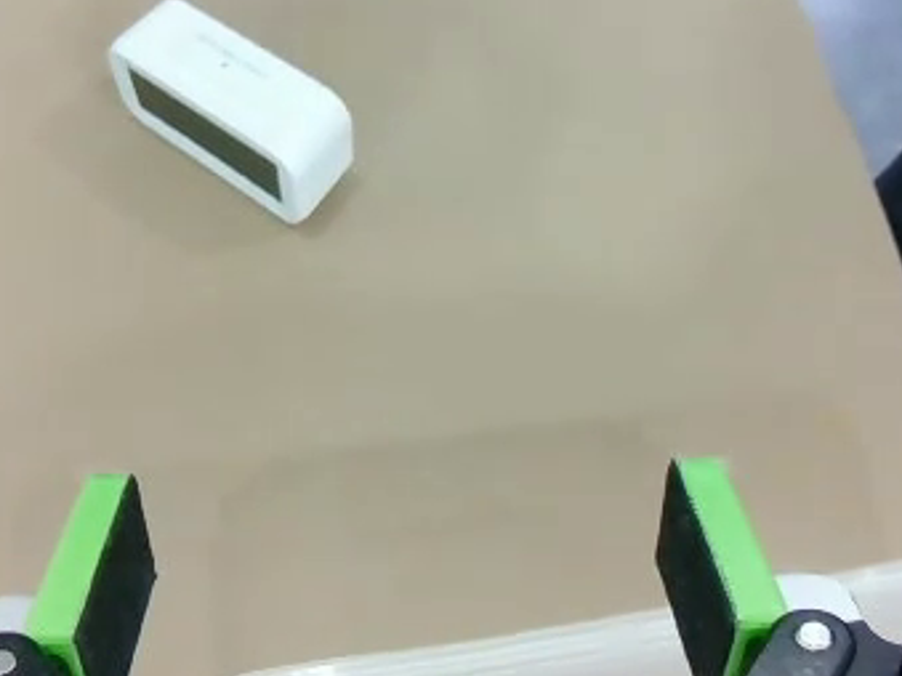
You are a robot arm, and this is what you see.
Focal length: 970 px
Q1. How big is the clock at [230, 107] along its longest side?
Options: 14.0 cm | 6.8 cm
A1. 14.0 cm

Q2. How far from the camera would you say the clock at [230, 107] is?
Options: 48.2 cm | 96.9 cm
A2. 48.2 cm

